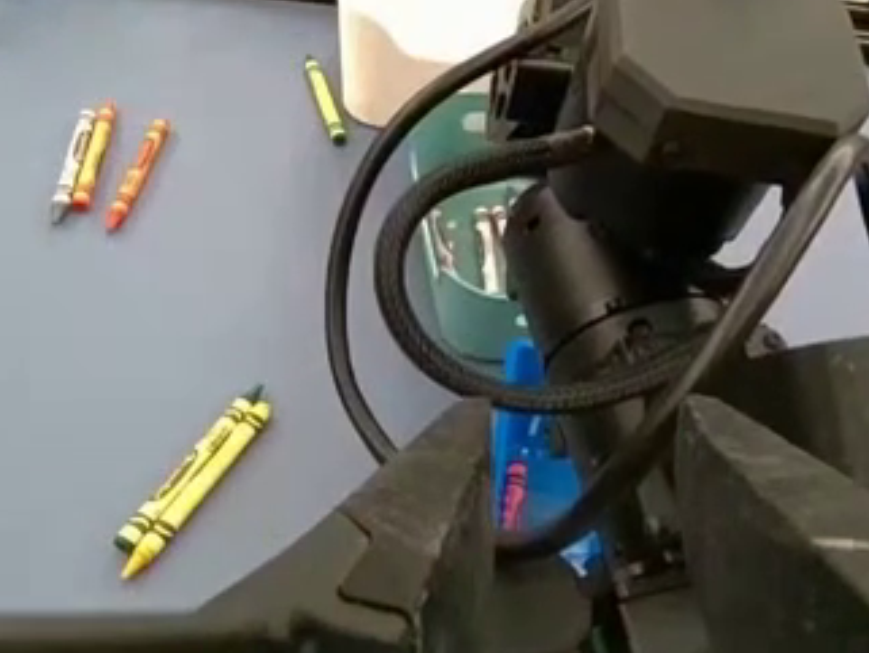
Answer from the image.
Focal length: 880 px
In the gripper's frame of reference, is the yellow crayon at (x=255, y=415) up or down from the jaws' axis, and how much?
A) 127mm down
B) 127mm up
A
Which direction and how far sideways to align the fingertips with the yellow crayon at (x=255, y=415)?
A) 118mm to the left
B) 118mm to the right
A
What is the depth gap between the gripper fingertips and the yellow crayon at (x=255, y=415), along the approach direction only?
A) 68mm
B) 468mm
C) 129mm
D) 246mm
D
